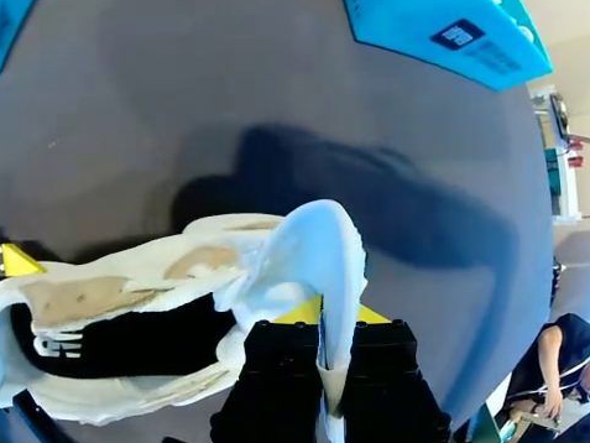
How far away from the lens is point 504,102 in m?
0.36

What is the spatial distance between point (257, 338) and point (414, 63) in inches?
13.33

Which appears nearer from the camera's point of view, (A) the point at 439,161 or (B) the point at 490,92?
(A) the point at 439,161

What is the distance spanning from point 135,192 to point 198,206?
5.0cm

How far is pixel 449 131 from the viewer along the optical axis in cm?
27.8

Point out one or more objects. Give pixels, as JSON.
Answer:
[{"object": "tongue", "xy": [322, 248]}]

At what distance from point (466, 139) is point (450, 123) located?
0.04 m

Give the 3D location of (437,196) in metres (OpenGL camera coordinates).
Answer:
(0.161, 0.027, -0.265)

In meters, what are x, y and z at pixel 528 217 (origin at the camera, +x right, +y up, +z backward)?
(0.484, -0.003, -0.383)

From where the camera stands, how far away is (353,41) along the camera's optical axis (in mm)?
227

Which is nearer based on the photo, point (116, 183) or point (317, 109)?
point (116, 183)

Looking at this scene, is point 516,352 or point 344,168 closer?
point 344,168

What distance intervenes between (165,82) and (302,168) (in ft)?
0.45

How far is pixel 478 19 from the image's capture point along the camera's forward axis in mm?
158

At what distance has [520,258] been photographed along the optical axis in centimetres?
36.3

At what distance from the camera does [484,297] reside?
30.8cm

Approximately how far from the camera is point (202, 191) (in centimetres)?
18.1

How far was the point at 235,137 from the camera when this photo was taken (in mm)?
189
